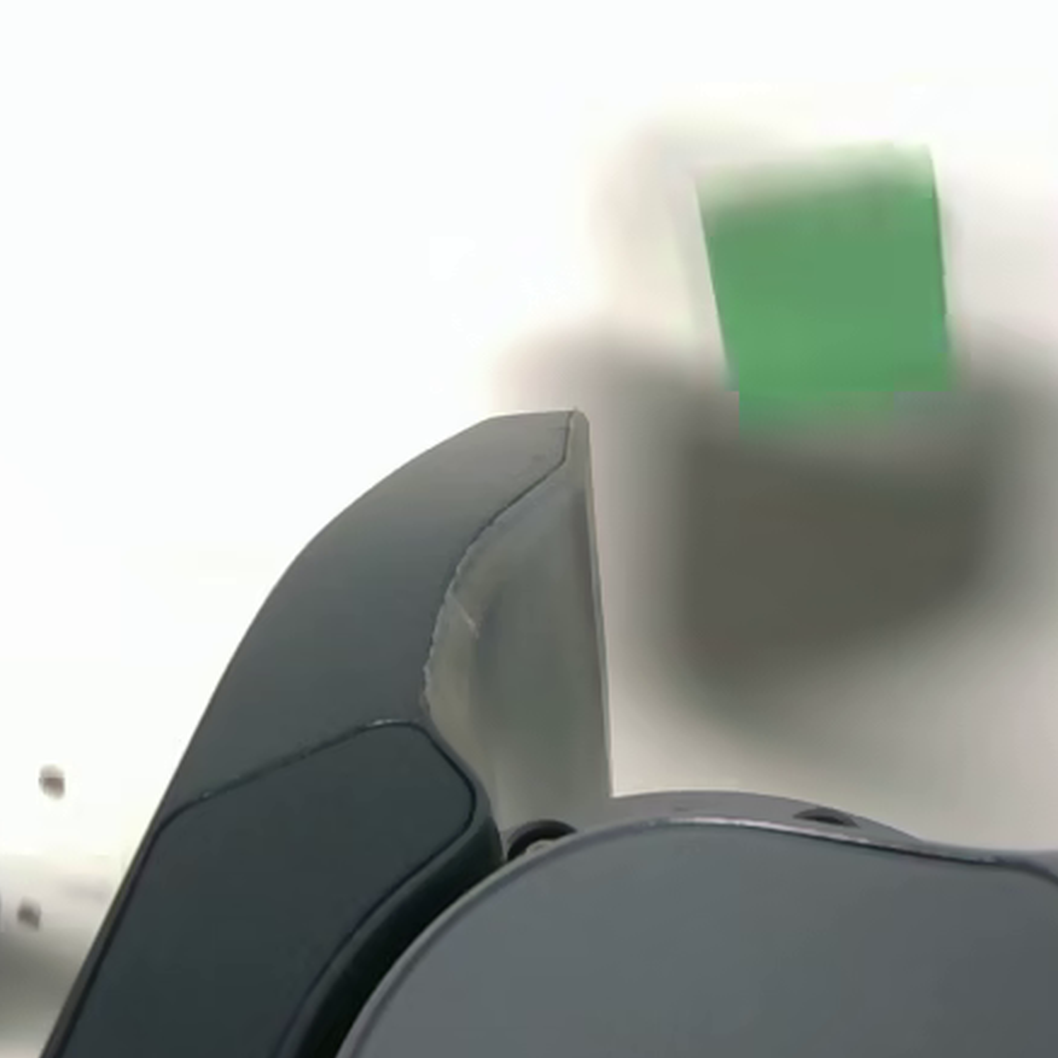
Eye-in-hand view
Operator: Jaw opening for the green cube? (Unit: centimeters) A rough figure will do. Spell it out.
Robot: four centimetres
